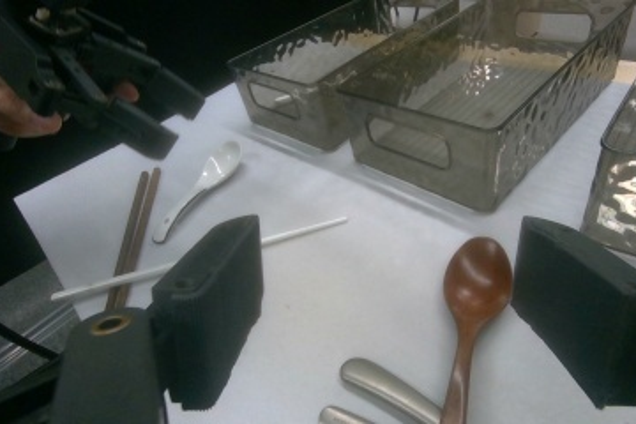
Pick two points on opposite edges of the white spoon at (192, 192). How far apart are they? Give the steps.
True size ≈ 12.3 cm
Edge pixels: (153, 232), (240, 146)
Size in the image = √((240 − 153)² + (232 − 146)²) = 122 px
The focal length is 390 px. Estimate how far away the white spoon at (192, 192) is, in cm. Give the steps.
Depth = focal length × true size / size in the image = 390 × 12.3 / 122 = 39.3 cm
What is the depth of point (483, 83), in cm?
44.4
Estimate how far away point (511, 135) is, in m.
0.262
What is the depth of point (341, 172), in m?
0.376
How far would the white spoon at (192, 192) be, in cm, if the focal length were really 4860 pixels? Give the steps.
Depth = focal length × true size / size in the image = 4860 × 12.3 / 122 = 490.0 cm
